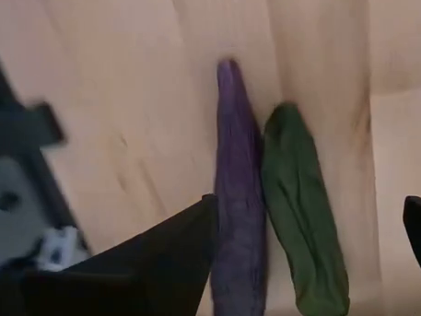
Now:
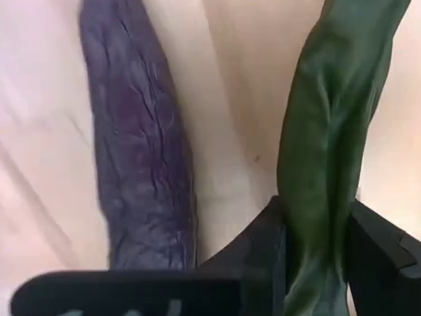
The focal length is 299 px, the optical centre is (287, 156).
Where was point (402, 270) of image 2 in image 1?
on the gripper
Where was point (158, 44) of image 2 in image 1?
[252, 118]
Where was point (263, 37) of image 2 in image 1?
[316, 114]
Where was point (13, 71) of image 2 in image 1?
[165, 129]
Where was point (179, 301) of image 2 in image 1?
on the gripper
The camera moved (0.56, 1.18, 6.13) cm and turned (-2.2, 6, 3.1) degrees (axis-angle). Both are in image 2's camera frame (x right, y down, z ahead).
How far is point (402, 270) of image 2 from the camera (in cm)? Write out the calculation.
Same point in image 1: it moves with the camera, so can't triangulate
Depth by eye ≈ 5.8 cm
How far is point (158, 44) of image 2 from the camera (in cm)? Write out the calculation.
Same point in image 1: (252, 118)
Lens distortion: small
With the camera's turn undone = (252, 118) rotated by (2.2, -6, -3.1) degrees = (217, 108)
Parallax in y = 108 − 44 = 64 px
Pixels from centre = 108 − 156 = -48 px
Depth = (focal length × move down − pixels from centre × move ahead) / parallax = (299 × 1.18 − (-48) × 6.13) / 64 = (352.82 − (-294.24)) / 64 = 647.06 / 64 = 10.1 cm
